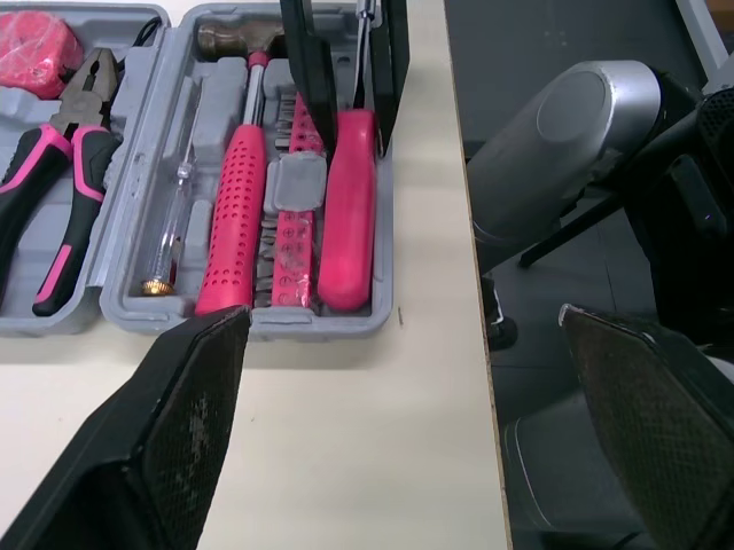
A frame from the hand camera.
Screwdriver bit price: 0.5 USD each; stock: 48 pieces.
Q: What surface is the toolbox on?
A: It is on a pale, cream-colored tabletop.
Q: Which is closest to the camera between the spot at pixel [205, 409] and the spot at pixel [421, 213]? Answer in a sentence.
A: For the spot at pixel [205, 409] versus the spot at pixel [421, 213], closer to the camera is the spot at pixel [205, 409].
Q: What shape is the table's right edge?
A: The table's right edge is a straight line.
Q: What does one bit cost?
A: 0.5 USD
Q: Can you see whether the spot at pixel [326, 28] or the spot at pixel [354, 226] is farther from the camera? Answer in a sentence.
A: From the camera's viewpoint, the farther of the spot at pixel [326, 28] and the spot at pixel [354, 226] is the spot at pixel [326, 28].
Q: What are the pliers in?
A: The gray tool case
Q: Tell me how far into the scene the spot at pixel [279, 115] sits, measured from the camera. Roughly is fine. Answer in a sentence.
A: Measured from the camera, the spot at pixel [279, 115] is 238 millimetres away.
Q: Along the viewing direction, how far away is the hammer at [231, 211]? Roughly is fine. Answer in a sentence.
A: The estimated depth of the hammer at [231, 211] from the camera is 201 millimetres.
